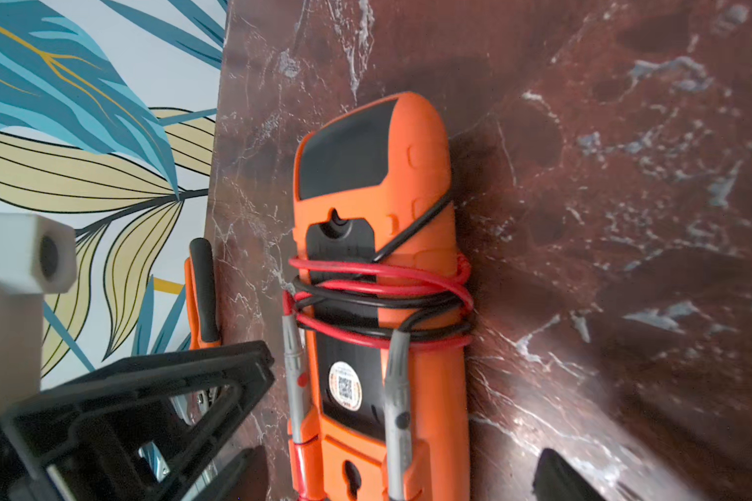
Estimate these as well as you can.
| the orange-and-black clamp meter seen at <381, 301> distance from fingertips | 49 mm |
